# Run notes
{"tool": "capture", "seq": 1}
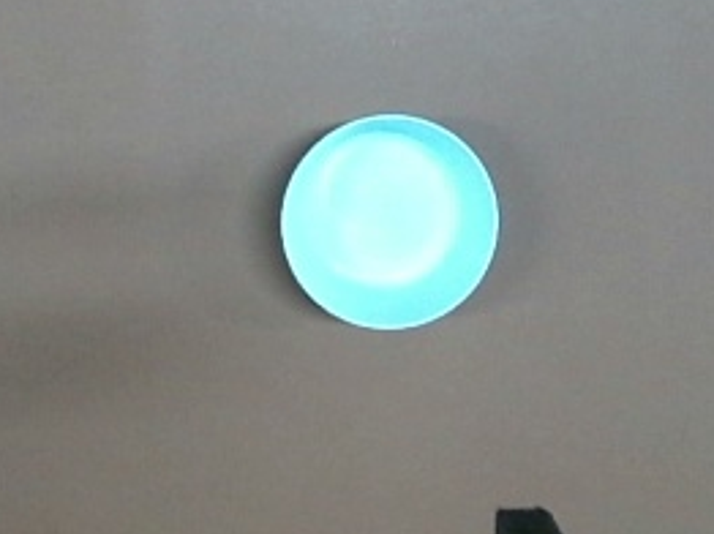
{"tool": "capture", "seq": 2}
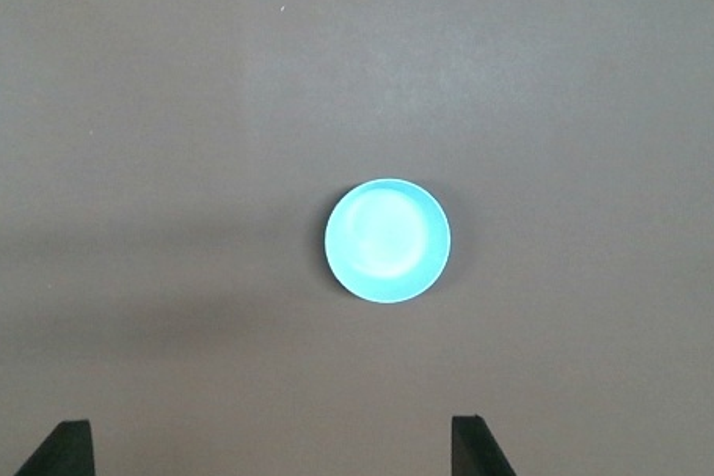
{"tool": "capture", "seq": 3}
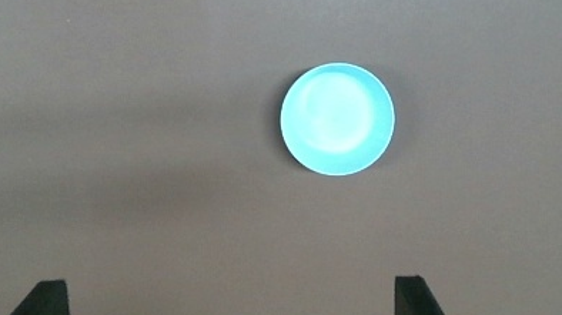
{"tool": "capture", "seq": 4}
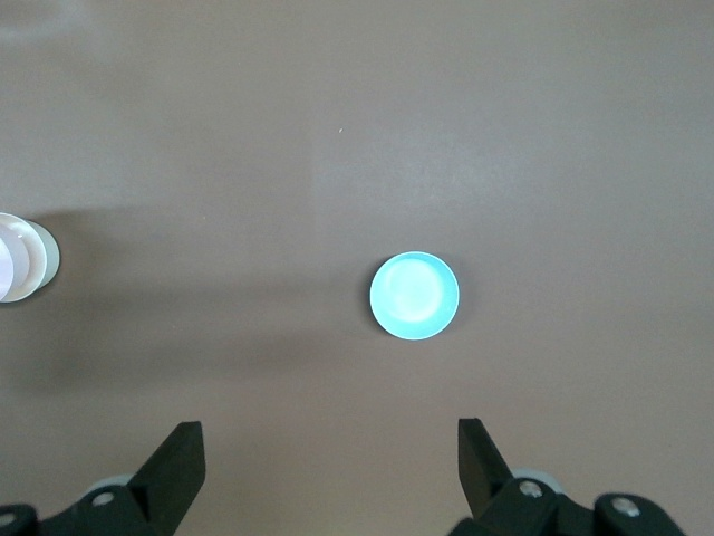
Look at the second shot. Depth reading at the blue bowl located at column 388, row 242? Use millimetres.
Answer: 609 mm.
